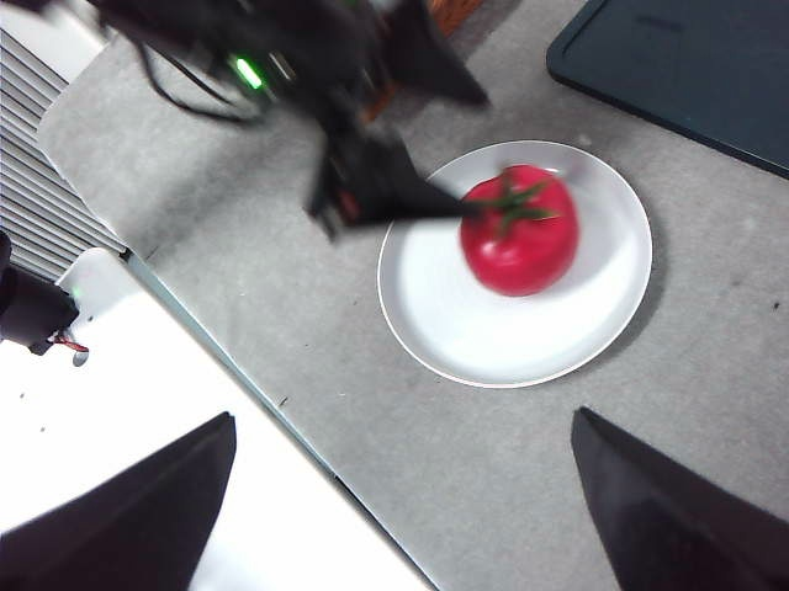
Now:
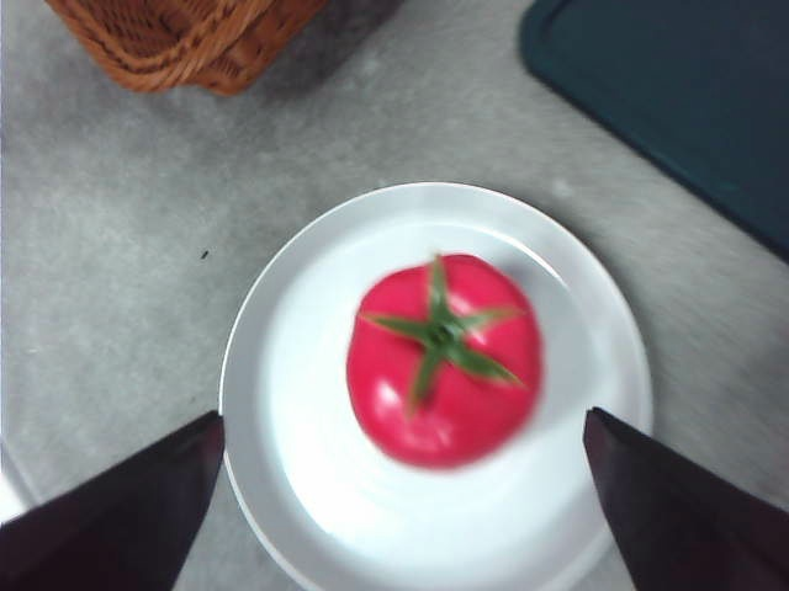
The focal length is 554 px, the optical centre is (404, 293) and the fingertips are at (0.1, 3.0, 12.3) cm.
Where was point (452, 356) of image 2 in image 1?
[520, 213]
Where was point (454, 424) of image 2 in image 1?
[526, 250]
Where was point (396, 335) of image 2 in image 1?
[487, 209]
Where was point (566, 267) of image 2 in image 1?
[590, 177]
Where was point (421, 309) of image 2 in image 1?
[499, 193]
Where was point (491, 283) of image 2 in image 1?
[539, 173]
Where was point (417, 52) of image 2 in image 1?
[483, 81]
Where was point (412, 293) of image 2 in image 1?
[493, 186]
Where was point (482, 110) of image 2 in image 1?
[528, 105]
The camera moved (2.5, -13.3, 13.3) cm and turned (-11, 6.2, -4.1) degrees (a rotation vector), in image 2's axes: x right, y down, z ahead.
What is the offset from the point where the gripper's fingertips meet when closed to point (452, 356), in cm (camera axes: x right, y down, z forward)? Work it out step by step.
In image 1: (520, 213)
Lens distortion: small
Without the rotation = (520, 213) rotated by (11, -6.2, 4.1) degrees = (472, 109)
Shift in y = 109 − 356 = -247 px
Pixels from centre = 109 − 293 = -184 px
Depth = (focal length × move down − pixels from centre × move ahead) ÷ shift = (554 × (-13.3) − (-184) × 13.3) ÷ (-247) = (-7368.2 − (-2447.2)) ÷ (-247) = -4921 ÷ (-247) = 19.9 cm
Right of the camera = (x − centre x) × depth ÷ focal length = (452 − 404) × 19.9 ÷ 554 = 1.7 cm
Down from the camera = (y − centre y) × depth ÷ focal length = (356 − 293) × 19.9 ÷ 554 = 2.3 cm
From the fingertips = (right, down, depth) − fingertips = (1.7, 2.3, 19.9) − (0.1, 3.0, 12.3) = (1.6, -0.7, 7.6) cm
Is that point where the fingertips would close? no
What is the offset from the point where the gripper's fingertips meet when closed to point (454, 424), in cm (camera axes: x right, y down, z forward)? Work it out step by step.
In image 1: (526, 250)
Lens distortion: small
Without the rotation = (526, 250) rotated by (11, -6.2, 4.1) degrees = (474, 149)
Shift in y = 149 − 424 = -275 px
Pixels from centre = 149 − 293 = -144 px
Depth = (focal length × move down − pixels from centre × move ahead) ÷ shift = (554 × (-13.3) − (-144) × 13.3) ÷ (-275) = (-7368.2 − (-1915.2)) ÷ (-275) = -5453 ÷ (-275) = 19.8 cm
Right of the camera = (x − centre x) × depth ÷ focal length = (454 − 404) × 19.8 ÷ 554 = 1.8 cm
Down from the camera = (y − centre y) × depth ÷ focal length = (424 − 293) × 19.8 ÷ 554 = 4.7 cm
From the fingertips = (right, down, depth) − fingertips = (1.8, 4.7, 19.8) − (0.1, 3.0, 12.3) = (1.7, 1.7, 7.5) cm
Is that point where the fingertips would close? no
